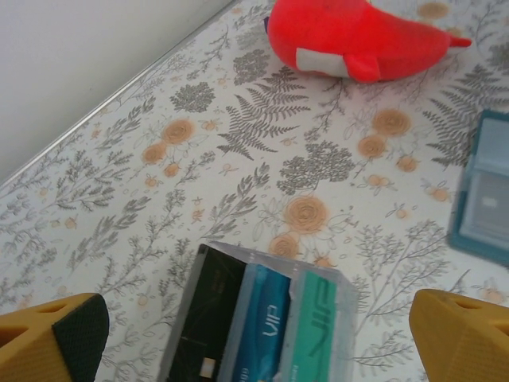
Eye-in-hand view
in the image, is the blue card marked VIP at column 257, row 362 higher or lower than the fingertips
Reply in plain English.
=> The blue card marked VIP at column 257, row 362 is lower in the image.
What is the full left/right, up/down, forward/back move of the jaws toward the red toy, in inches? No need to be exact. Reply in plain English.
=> 4 in to the right, 3 in up and 12 in forward from the fingertips.
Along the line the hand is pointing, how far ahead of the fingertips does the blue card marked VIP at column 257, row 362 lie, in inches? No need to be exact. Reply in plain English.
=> It's 3 in.
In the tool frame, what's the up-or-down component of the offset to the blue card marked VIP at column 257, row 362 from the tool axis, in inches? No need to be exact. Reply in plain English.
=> 5 in down in the wrist view.
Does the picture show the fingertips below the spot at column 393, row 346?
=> No.
